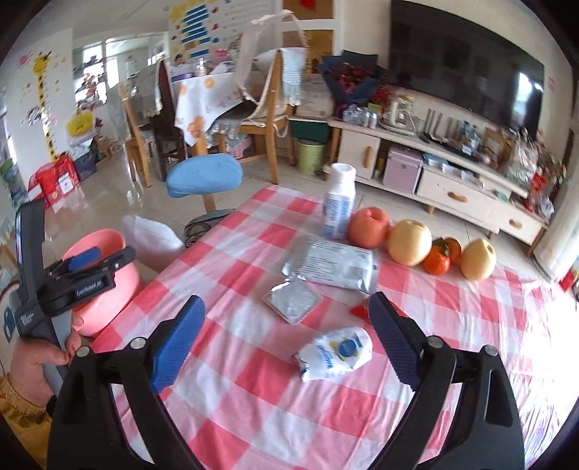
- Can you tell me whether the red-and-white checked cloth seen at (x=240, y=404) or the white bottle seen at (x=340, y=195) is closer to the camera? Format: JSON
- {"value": "red-and-white checked cloth"}
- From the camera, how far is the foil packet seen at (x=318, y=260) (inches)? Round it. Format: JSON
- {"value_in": 14}
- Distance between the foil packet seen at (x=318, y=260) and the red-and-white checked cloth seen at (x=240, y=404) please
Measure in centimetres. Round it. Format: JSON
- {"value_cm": 24}
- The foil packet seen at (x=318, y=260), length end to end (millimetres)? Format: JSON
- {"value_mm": 146}
